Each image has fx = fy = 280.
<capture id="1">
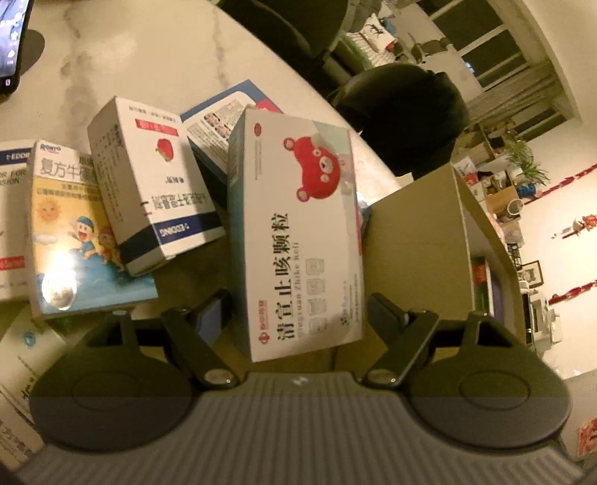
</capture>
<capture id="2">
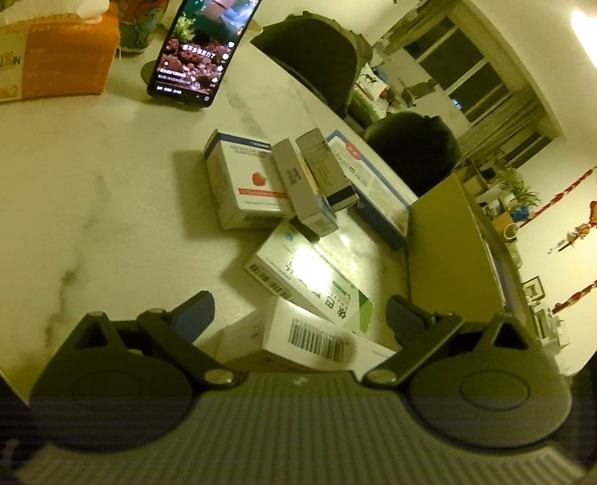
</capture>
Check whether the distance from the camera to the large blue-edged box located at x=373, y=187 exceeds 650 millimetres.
No
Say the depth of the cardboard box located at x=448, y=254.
It's 313 millimetres away.
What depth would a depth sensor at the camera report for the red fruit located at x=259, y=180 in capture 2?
That's 224 millimetres.
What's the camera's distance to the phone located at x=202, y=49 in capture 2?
Its depth is about 222 millimetres.
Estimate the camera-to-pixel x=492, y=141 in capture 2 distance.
I'd estimate 3911 millimetres.
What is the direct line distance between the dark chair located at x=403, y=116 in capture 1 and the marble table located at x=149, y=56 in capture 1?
Somewhere around 761 millimetres.
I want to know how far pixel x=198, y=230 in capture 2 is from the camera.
199 millimetres, roughly.
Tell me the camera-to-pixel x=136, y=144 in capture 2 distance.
Maybe 197 millimetres.
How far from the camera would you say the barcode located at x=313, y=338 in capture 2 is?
134 millimetres.
